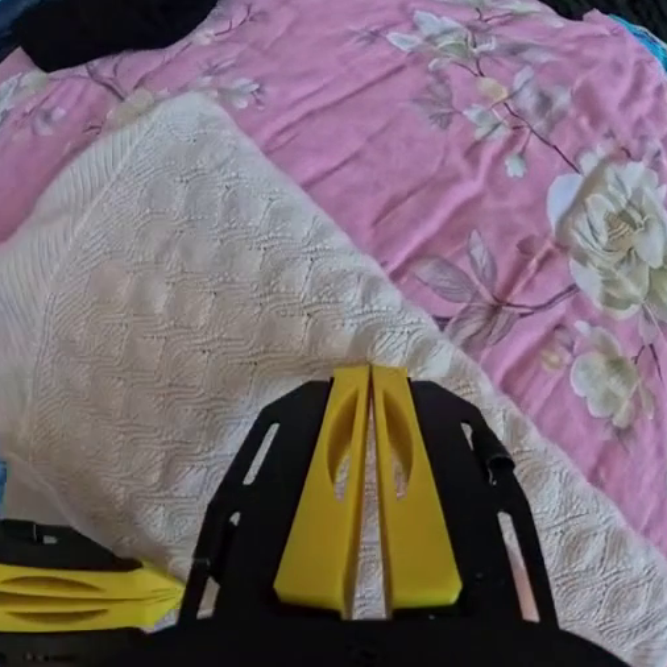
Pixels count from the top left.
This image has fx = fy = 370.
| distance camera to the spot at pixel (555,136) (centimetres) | 25.6 |
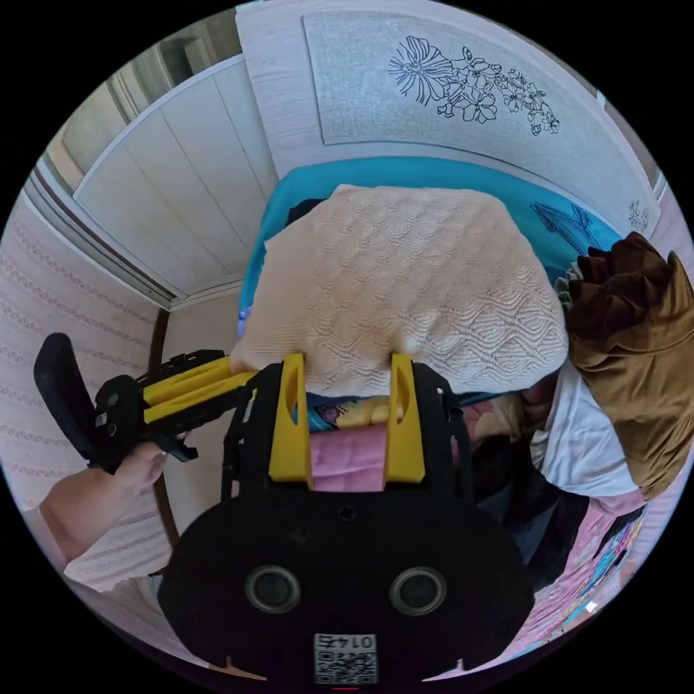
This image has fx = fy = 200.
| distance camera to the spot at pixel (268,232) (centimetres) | 27.2 |
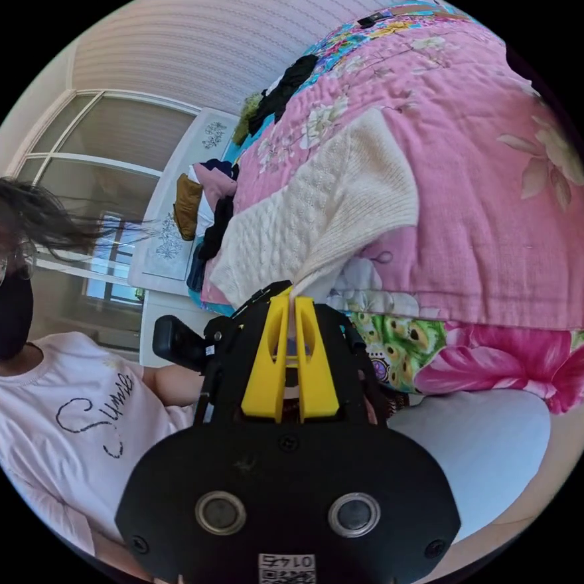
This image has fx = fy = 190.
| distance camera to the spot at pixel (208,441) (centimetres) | 4.1 |
